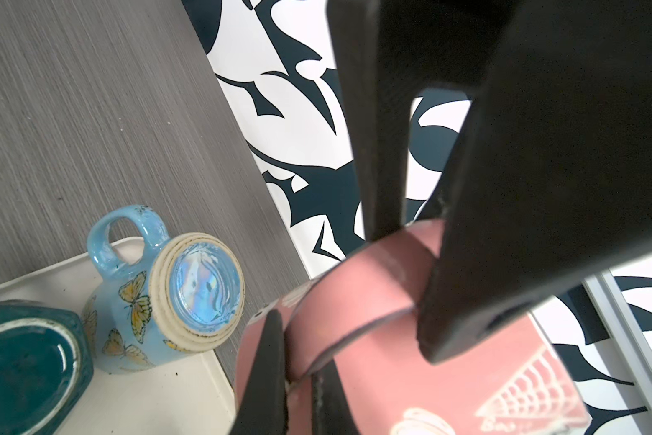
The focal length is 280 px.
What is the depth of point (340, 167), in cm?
53.1
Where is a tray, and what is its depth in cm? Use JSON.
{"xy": [177, 399], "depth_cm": 27.5}
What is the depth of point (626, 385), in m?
0.412
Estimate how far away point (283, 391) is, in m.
0.062
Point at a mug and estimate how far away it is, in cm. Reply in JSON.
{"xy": [162, 310], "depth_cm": 18.8}
